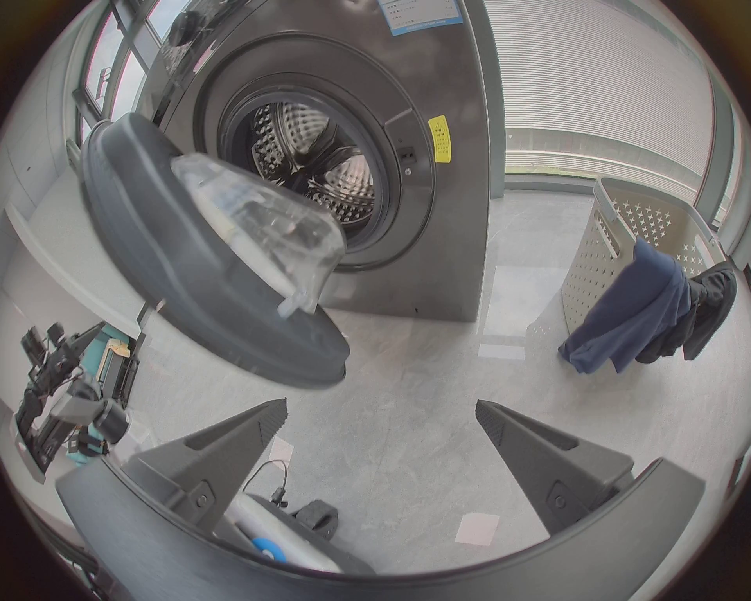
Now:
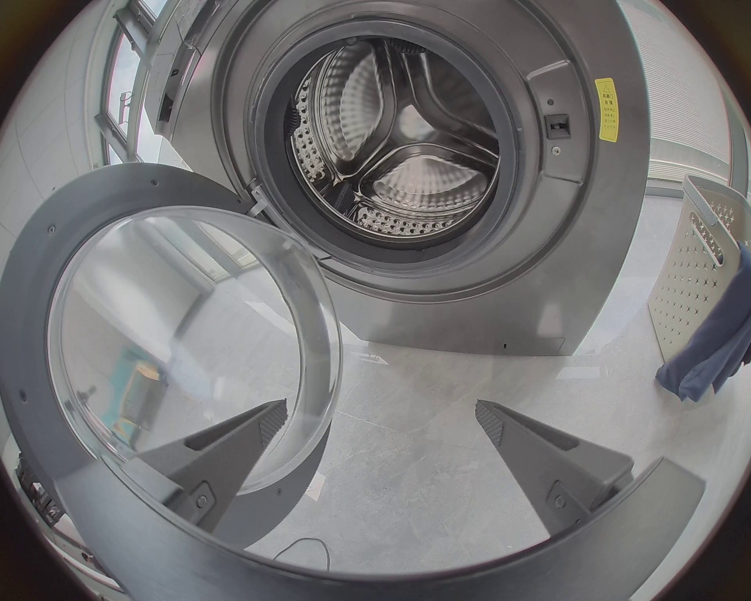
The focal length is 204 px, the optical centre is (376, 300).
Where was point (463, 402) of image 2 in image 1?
[386, 355]
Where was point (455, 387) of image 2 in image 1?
[381, 343]
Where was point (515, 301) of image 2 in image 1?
[410, 273]
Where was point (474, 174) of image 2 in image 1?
hidden
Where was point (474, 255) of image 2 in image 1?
[371, 238]
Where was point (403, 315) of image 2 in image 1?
[336, 282]
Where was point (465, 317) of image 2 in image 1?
[379, 285]
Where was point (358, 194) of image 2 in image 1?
[312, 181]
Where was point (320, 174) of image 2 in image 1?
[280, 164]
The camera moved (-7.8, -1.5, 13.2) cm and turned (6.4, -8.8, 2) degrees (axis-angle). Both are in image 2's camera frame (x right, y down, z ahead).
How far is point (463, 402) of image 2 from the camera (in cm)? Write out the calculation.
Same point in image 1: (386, 355)
Lens distortion: too large to triangulate
Depth ≈ 42.0 cm
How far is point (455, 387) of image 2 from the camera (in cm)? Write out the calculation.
Same point in image 1: (381, 343)
Lens distortion: too large to triangulate
Depth ≈ 45.0 cm
